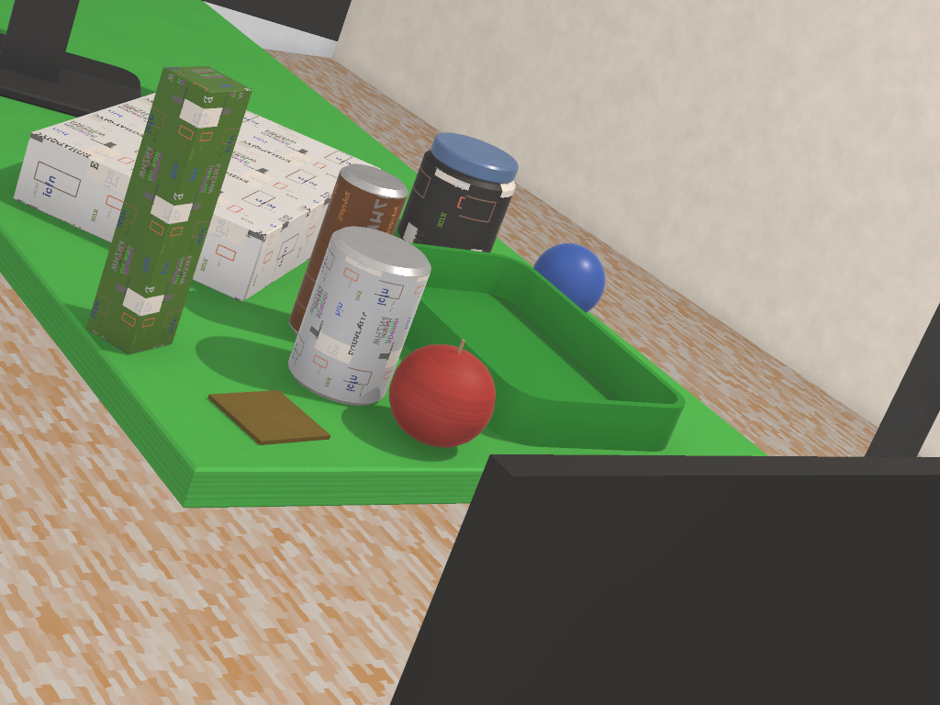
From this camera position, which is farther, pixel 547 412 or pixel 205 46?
pixel 205 46

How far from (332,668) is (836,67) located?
8.042 ft

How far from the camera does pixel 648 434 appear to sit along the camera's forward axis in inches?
53.32

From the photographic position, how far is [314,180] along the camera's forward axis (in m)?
1.49

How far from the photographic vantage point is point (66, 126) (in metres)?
1.40

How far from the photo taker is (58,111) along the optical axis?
1606mm

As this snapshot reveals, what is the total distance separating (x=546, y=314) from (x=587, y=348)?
64mm

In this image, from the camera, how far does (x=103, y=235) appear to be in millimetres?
1365

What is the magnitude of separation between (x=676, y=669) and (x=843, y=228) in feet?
11.38

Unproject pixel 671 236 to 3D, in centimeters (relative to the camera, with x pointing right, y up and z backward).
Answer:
(54.2, 31.2, -471.9)

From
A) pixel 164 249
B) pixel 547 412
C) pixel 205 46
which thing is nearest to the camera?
pixel 164 249

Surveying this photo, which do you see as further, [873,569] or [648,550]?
[873,569]

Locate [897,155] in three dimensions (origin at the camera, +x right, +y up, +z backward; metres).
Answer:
(1.029, 0.474, -4.225)

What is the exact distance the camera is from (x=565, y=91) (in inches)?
196.22

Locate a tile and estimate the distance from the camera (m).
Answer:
(269, 417), 1.177 m

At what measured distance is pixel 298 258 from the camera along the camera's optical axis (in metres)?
1.45

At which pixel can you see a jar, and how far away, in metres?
(459, 195), 1.565 metres

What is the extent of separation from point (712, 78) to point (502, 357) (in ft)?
10.91

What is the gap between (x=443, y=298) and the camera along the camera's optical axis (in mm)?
1506
